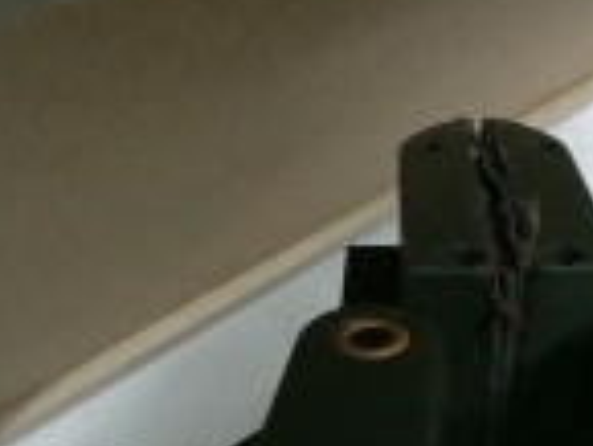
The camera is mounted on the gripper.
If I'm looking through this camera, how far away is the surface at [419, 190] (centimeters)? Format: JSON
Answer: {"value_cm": 9.4}
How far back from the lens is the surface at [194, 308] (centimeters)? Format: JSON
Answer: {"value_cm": 21.4}
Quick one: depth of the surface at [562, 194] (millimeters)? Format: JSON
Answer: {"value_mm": 91}
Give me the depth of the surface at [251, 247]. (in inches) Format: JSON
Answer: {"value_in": 7.6}
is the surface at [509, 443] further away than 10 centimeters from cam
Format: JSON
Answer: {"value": false}
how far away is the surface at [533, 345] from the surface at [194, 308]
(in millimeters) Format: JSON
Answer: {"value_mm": 141}
